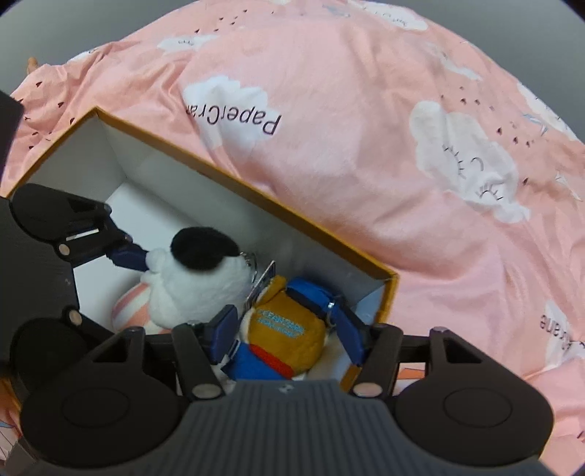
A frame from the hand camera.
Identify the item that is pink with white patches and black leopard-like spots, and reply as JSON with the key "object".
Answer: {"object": "fabric"}
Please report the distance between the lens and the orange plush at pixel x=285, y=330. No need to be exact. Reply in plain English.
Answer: I'd say 19 cm.
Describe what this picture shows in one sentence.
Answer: A black robotic gripper reaches over an open box holding a white toy and an orange and blue toy, with pink patterned fabric spread around it.
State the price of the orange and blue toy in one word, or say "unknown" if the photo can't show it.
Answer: Unknown
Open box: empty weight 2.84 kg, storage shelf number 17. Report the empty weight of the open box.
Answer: The open box has an empty weight of 2.84 kg.
